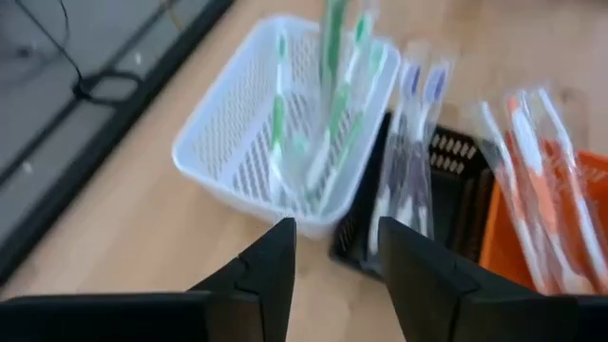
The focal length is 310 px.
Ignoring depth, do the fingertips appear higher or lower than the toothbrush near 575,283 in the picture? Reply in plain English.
In the picture, the fingertips appear higher than the toothbrush near 575,283.

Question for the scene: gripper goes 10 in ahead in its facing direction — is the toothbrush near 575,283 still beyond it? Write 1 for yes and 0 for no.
0

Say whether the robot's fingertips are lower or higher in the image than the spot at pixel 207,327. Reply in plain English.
The robot's fingertips are higher in the image.

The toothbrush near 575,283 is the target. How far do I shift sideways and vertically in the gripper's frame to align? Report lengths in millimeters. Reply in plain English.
In the end effector's frame, pointing the fingers straight at the toothbrush near 575,283 calls for a shift of 203 mm right and 109 mm down.

